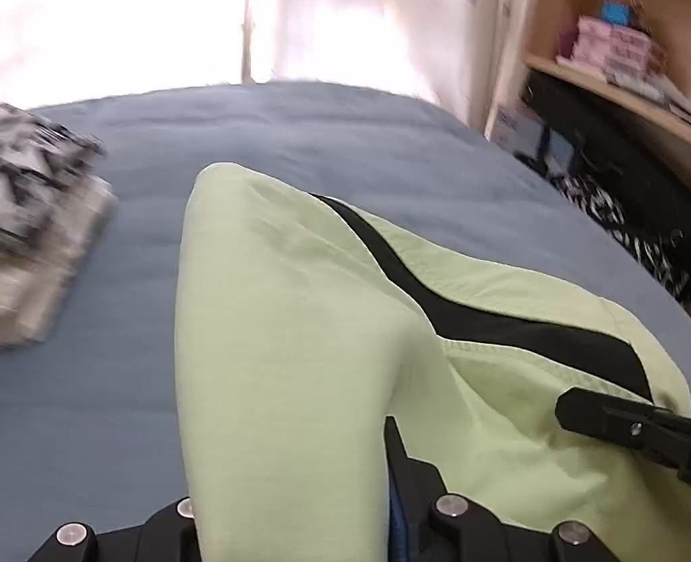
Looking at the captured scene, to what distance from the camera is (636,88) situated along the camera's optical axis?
2.976 feet

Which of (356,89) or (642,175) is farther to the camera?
(356,89)

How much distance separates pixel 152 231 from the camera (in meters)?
0.504

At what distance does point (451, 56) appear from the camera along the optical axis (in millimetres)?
1361

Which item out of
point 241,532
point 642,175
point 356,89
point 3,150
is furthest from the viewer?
point 356,89

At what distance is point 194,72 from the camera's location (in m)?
1.298

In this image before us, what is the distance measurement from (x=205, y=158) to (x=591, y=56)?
1.374 meters

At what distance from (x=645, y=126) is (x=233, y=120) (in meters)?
1.213

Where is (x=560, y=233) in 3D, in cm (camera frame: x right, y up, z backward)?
(39.7, 9.4, -68.4)

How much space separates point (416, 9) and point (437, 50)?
181 millimetres

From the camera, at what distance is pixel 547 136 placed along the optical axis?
132.1cm

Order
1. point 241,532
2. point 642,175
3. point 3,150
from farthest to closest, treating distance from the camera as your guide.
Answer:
point 642,175, point 3,150, point 241,532

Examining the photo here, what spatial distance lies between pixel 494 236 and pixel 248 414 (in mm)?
607

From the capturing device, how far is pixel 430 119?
113.4 cm

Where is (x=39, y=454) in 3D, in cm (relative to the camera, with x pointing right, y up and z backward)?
(-24.7, -13.4, -24.1)

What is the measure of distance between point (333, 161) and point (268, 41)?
2.902ft

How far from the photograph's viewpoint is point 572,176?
1.199 metres

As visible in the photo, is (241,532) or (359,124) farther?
(359,124)

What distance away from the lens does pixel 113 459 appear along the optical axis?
10.07 inches

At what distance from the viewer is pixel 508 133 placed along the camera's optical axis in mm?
1497

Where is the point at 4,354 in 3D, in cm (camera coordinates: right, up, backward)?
(-34.6, -6.5, -30.5)
